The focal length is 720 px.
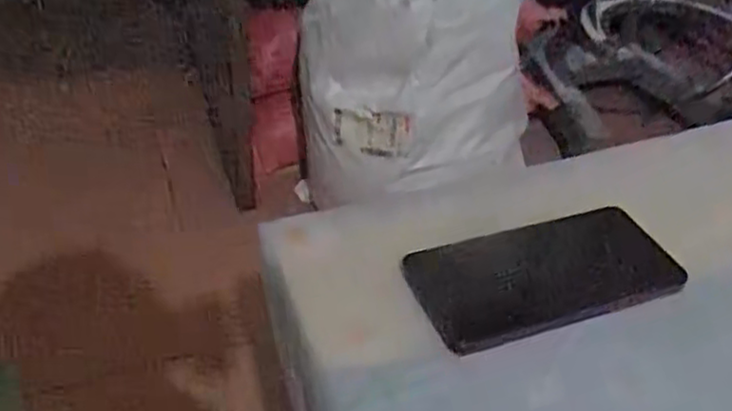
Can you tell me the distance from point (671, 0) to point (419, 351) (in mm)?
1255

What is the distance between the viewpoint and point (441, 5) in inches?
44.12

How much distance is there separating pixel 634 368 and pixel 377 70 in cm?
63.7

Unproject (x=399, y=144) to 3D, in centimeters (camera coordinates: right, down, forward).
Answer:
(4.9, -8.8, 103.8)

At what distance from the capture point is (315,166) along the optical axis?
1.089m

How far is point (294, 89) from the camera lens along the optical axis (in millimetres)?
1063

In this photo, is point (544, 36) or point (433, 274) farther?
point (544, 36)

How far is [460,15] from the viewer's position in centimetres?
115.4

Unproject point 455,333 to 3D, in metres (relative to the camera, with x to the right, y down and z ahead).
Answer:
(0.050, 0.072, 0.402)

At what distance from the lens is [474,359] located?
39.3 cm

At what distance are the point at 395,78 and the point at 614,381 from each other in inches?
25.28

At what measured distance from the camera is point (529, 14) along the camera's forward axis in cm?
131.2

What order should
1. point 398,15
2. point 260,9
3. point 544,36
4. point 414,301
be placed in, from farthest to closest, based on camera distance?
point 544,36, point 260,9, point 398,15, point 414,301

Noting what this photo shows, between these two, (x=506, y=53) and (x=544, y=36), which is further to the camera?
(x=544, y=36)

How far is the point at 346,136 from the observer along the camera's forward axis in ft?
3.379

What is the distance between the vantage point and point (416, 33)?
3.215 ft

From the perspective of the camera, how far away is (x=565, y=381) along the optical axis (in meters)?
0.390

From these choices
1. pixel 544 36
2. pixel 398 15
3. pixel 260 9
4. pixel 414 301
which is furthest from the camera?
pixel 544 36

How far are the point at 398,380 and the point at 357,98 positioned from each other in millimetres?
650

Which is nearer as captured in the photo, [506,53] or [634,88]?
[506,53]

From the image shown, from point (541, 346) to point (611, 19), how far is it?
1142 mm

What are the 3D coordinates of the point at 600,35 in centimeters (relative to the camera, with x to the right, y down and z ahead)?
(45.5, -33.0, 139.4)

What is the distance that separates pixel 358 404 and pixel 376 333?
48 mm
